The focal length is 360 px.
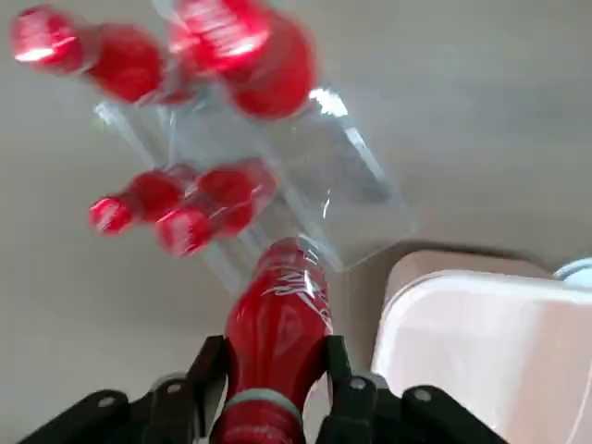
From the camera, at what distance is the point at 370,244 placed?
464 millimetres

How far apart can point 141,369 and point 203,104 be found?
42.1 cm

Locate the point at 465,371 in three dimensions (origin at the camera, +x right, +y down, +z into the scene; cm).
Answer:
(23.5, 20.6, 49.6)

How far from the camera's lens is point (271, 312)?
6.00 inches

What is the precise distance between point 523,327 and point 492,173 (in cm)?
21.2

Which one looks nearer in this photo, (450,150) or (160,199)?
(160,199)

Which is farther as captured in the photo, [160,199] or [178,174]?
[178,174]

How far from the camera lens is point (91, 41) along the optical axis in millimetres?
189

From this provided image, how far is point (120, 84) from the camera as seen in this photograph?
0.23m

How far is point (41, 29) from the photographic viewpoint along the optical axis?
171mm

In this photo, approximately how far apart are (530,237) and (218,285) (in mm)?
409

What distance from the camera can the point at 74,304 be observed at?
0.55 metres

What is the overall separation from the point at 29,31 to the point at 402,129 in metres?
0.36

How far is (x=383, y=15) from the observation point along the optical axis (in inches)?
15.40

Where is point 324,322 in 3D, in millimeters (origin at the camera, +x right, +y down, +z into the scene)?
(12, 44, 158)

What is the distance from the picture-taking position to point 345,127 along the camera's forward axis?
1.405 ft

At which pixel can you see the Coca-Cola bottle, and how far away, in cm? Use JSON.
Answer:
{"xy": [277, 323], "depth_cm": 14.6}

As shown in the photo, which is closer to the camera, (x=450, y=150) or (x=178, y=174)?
(x=178, y=174)
